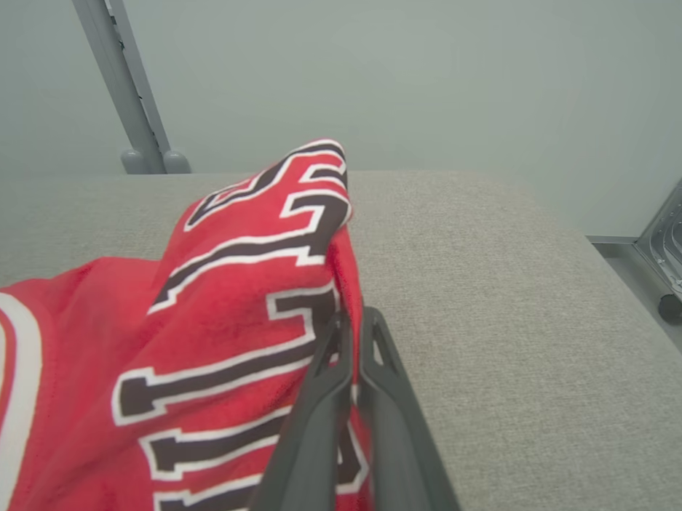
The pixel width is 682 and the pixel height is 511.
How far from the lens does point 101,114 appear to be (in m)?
0.59

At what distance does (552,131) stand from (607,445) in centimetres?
60.8

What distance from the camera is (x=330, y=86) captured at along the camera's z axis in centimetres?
57.2

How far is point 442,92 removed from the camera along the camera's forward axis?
0.58 m

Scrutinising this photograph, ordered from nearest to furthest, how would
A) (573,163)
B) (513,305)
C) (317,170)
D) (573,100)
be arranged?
(317,170) < (513,305) < (573,100) < (573,163)

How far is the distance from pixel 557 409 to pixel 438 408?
6.0cm

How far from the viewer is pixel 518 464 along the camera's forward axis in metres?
0.15

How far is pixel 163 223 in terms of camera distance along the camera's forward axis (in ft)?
0.88

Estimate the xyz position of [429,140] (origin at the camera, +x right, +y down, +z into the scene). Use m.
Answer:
(0.153, -0.198, 0.634)

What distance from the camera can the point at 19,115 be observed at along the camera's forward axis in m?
0.58

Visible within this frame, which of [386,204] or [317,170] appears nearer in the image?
[317,170]

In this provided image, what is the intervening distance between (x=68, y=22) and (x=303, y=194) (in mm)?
620

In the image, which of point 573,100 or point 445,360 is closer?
point 445,360

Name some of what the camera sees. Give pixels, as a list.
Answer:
- jersey (209, 323)

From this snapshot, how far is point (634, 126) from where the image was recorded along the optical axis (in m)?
0.62

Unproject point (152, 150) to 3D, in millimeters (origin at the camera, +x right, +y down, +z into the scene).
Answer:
(-329, -182, 645)

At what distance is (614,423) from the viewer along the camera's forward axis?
163 millimetres

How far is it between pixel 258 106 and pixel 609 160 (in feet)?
2.08
